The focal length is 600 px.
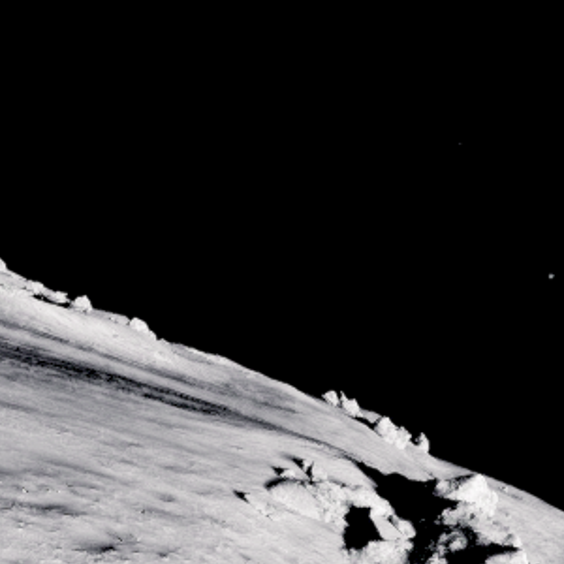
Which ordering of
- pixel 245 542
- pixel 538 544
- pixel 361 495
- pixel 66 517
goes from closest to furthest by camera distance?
1. pixel 66 517
2. pixel 245 542
3. pixel 361 495
4. pixel 538 544

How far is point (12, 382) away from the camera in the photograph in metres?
14.9

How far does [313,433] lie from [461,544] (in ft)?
104

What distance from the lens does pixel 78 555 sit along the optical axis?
7169 mm

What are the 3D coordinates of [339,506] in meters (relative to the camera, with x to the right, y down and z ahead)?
(1.44, 5.81, 14.68)

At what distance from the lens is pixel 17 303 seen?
144ft

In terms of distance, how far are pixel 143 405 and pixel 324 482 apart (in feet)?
19.2

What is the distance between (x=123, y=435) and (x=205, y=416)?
6.88 metres

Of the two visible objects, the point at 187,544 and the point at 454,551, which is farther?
the point at 454,551

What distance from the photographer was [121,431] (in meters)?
13.7

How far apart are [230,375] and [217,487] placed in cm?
5377

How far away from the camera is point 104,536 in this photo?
7.94 meters

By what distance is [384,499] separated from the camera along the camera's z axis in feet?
59.6

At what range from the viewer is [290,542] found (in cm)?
1123

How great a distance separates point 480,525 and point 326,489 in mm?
4651

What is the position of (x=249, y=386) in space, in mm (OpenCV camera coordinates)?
(-2966, 10769, 60277)

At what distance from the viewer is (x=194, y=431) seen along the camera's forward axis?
16708 millimetres

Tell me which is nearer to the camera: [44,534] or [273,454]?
[44,534]

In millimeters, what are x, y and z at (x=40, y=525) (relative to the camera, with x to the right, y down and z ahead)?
(-2881, 3035, 7624)

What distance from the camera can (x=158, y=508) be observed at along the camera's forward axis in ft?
31.9

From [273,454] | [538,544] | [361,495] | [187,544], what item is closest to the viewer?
[187,544]

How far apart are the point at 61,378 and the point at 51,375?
0.30m

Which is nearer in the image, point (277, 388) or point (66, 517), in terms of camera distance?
point (66, 517)
